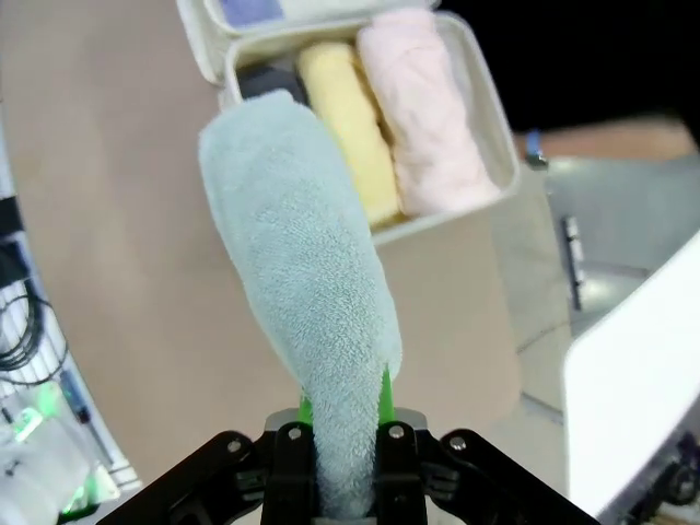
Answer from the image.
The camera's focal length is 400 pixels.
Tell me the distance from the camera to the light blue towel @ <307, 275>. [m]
In camera coordinates, the light blue towel @ <307, 275> has a depth of 0.132 m.
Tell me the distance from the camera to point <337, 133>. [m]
In camera coordinates, point <337, 133> has a depth of 0.407 m.
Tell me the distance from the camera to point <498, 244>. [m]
In camera coordinates, point <498, 244> has a depth of 1.694 m.
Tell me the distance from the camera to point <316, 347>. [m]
In camera coordinates, point <316, 347> has a depth of 0.121 m.
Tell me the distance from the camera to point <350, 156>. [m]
In camera coordinates, point <350, 156> has a depth of 0.409 m.
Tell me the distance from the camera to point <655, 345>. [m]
In camera coordinates, point <655, 345> has a depth of 0.800 m.
